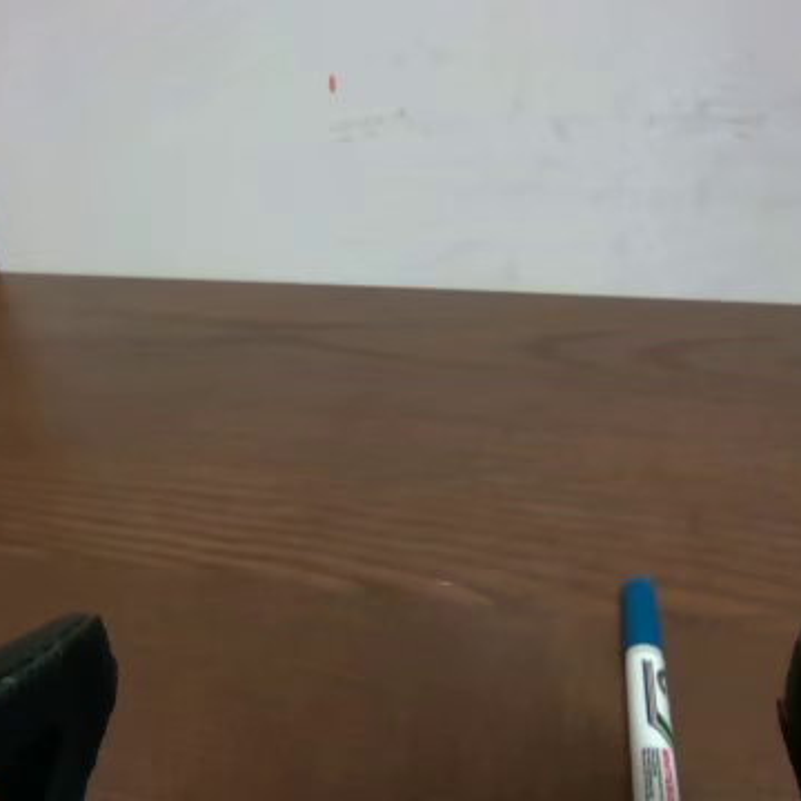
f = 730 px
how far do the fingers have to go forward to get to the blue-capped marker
10.5cm.
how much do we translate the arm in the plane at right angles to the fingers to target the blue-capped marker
Right: 7.3cm, then down: 13.7cm.
